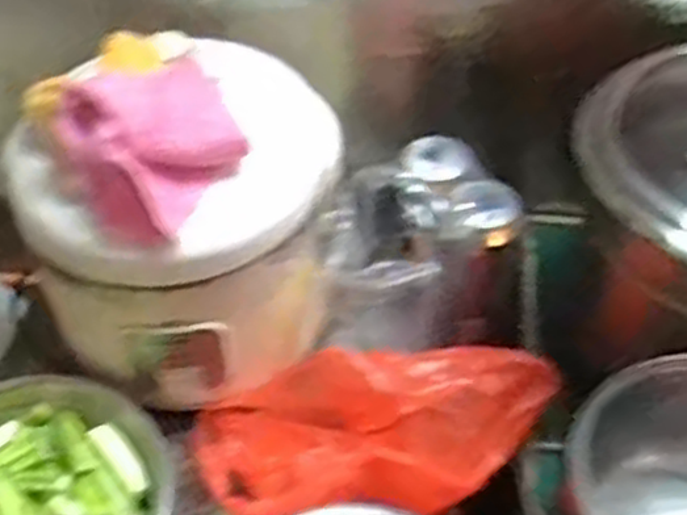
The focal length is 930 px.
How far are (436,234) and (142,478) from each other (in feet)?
1.035

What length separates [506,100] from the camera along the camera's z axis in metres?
0.996

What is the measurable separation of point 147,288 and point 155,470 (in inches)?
6.42

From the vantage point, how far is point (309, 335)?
0.850 meters

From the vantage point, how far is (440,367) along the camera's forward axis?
30.58 inches

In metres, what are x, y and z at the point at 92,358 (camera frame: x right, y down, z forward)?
(-0.218, 0.087, 0.788)

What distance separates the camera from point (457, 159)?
867 millimetres

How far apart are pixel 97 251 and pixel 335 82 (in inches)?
19.62

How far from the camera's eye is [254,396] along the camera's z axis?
83.2 centimetres

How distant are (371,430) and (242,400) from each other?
11.9 cm

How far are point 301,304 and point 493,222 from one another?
0.577 ft

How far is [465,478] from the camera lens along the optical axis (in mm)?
757

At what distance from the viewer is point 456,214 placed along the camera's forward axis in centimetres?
79.7

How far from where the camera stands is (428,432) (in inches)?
30.46

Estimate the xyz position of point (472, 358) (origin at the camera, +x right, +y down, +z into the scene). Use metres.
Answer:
(0.104, 0.084, 0.775)

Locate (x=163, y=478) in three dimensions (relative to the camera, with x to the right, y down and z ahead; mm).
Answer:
(-148, 182, 741)

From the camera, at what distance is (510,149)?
104.5 cm
